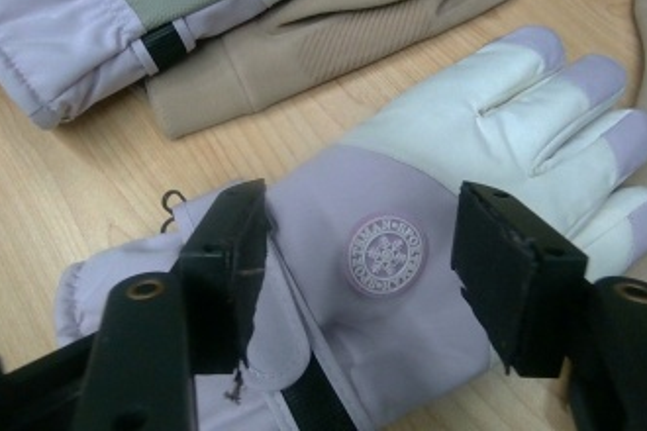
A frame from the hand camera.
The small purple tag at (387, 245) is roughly 0.025 meters across.
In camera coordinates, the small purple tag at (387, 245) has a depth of 0.145 meters.
